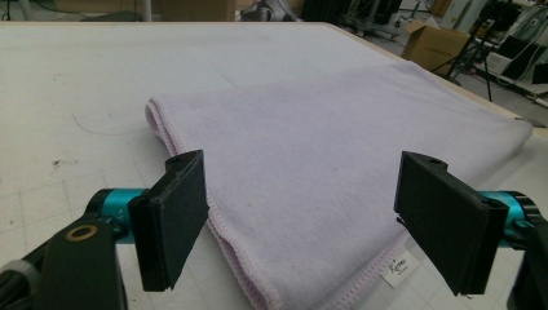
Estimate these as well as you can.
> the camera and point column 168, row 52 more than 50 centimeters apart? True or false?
False
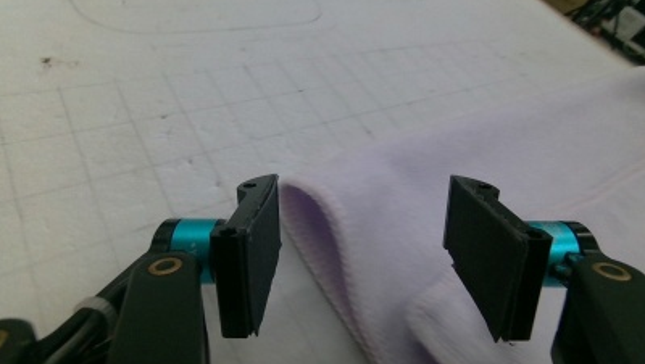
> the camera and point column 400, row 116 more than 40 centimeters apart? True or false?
False
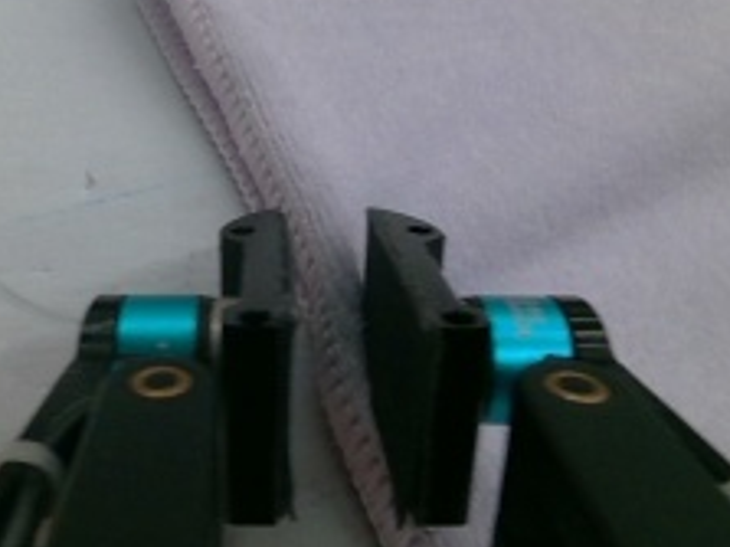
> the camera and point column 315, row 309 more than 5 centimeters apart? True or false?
True
